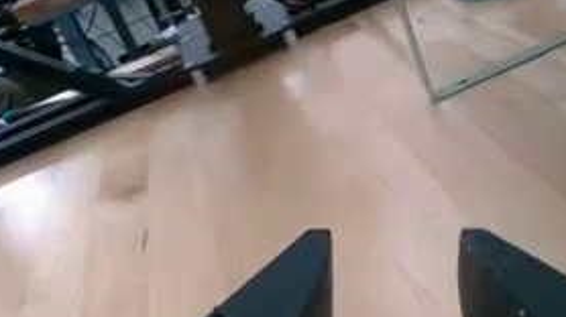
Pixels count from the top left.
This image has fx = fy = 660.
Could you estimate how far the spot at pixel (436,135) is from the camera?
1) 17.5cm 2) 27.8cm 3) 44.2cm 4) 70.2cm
3)
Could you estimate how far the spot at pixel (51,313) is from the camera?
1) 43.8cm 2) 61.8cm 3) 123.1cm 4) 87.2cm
1)
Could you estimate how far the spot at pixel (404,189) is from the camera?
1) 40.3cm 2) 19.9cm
1)
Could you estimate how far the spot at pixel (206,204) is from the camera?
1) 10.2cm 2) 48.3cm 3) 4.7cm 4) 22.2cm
2)
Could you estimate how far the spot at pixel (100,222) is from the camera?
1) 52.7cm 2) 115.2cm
1)
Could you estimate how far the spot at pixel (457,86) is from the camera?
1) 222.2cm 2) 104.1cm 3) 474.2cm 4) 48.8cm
4)
